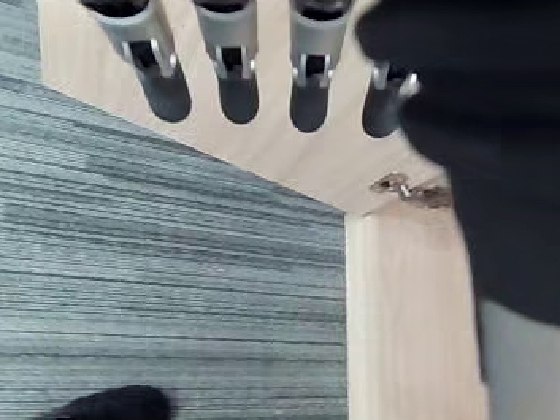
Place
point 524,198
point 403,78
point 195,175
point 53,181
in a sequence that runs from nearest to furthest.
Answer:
point 524,198 → point 403,78 → point 53,181 → point 195,175

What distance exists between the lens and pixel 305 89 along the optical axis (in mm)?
155

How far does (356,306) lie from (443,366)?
0.468ft

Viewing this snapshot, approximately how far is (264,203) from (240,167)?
8.0 centimetres

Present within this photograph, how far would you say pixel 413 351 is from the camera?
62.7 cm

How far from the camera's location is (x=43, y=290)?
541mm

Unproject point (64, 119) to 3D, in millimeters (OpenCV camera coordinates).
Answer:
(-261, -110, 605)

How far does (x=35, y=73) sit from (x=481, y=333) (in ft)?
2.170

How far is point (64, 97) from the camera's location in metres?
0.612

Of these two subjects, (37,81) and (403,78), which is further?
(37,81)

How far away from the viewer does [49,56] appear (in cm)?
48.8

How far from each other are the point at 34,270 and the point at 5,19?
314 millimetres

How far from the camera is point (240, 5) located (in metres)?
0.120

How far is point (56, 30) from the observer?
1.459 ft

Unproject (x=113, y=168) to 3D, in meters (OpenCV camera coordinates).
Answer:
(-0.205, -0.051, 0.609)

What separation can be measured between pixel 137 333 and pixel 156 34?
1.600ft

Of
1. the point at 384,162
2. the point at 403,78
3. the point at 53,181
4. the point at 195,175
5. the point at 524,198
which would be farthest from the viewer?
the point at 195,175

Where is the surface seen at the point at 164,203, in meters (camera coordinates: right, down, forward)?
(-0.146, -0.008, 0.620)

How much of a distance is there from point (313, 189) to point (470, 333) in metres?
0.312

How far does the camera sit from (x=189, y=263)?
60.9 centimetres

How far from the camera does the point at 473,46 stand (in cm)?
4.3

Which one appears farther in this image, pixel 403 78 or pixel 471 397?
pixel 471 397

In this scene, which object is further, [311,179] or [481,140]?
[311,179]
